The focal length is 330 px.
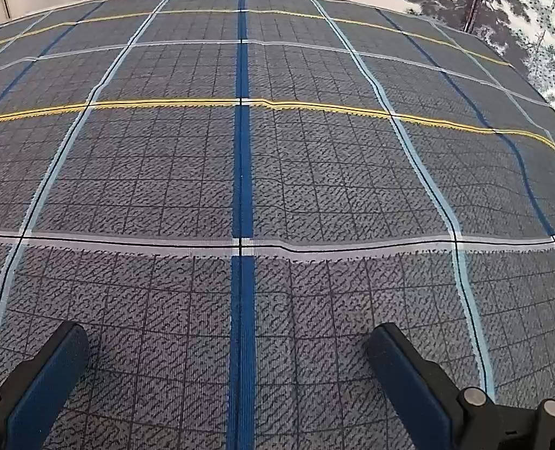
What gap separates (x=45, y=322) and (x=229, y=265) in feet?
0.256

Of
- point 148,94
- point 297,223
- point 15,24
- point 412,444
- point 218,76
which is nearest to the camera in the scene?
point 412,444

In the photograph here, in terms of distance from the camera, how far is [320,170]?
0.552ft

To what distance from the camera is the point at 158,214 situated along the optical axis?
14.0cm

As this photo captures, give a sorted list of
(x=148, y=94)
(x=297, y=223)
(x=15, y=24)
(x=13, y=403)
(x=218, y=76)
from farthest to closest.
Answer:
(x=15, y=24), (x=218, y=76), (x=148, y=94), (x=297, y=223), (x=13, y=403)

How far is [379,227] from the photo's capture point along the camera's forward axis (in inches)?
5.86

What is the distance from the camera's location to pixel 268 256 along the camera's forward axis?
0.436 feet

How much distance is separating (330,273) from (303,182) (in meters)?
0.051

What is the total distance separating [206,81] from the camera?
0.703 feet

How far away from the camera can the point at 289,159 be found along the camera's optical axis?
17.1cm

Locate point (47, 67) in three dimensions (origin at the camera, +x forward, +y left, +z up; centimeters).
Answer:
(22.7, 20.6, 15.0)

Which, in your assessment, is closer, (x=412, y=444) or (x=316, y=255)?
(x=412, y=444)

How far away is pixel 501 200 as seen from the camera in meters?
0.175

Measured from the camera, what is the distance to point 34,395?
58 mm

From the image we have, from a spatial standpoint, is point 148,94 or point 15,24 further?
point 15,24

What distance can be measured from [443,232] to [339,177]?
6.0 cm

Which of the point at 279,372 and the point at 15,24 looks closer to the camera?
the point at 279,372

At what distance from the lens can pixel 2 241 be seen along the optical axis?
0.389 feet

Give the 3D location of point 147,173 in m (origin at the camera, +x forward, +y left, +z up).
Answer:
(0.154, 0.064, 0.026)

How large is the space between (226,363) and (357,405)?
4.8cm

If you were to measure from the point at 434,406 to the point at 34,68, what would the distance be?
36.4 centimetres

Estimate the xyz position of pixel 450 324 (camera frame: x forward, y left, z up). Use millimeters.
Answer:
(122, -74, -40)

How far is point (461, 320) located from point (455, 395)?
0.066m
